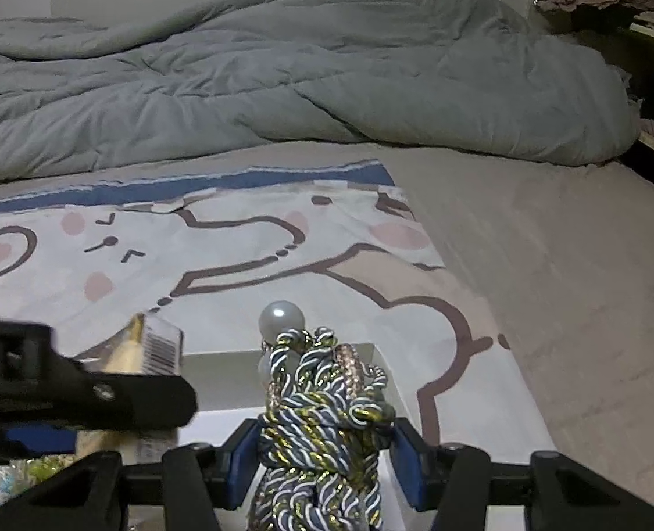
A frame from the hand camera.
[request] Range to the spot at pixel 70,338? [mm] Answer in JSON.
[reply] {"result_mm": 314}
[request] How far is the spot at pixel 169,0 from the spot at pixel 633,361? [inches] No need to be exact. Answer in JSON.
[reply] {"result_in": 48}
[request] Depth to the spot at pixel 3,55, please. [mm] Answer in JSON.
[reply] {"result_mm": 691}
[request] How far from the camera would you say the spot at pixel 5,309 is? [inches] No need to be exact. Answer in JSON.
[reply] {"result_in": 13}
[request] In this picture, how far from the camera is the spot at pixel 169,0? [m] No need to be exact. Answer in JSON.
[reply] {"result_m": 0.93}
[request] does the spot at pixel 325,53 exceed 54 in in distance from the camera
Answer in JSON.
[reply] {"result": false}
